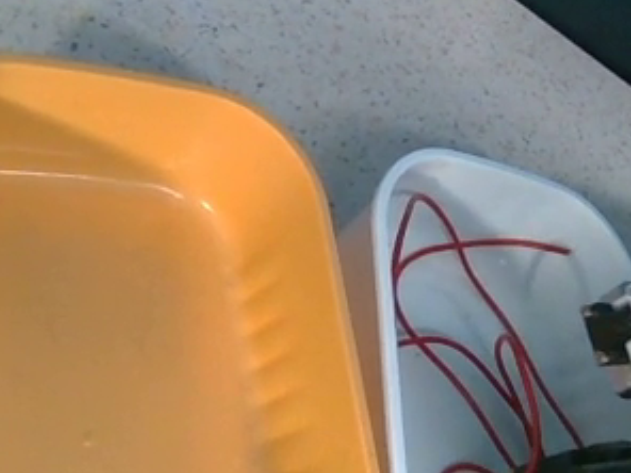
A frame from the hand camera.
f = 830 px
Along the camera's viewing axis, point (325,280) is 0.322 m out.
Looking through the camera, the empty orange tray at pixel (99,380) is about 0.322 m away.
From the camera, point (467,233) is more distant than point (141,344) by 0.106 m.
